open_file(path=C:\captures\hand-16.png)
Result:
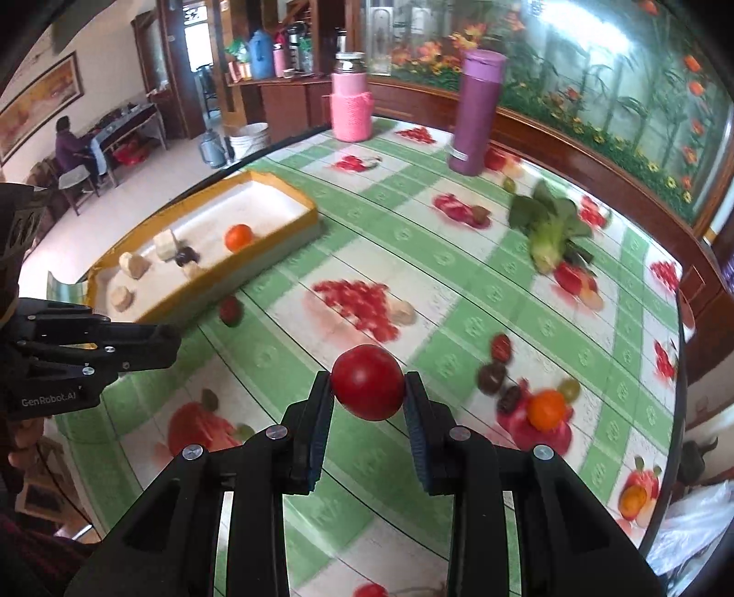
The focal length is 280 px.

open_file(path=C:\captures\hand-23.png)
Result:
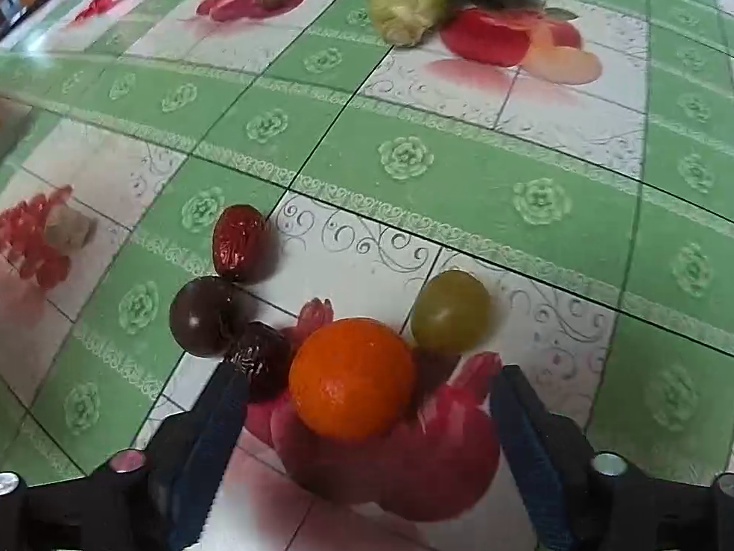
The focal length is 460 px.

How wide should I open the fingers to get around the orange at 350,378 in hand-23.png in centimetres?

3.4 cm

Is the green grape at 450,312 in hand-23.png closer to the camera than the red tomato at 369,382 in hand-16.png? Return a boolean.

false

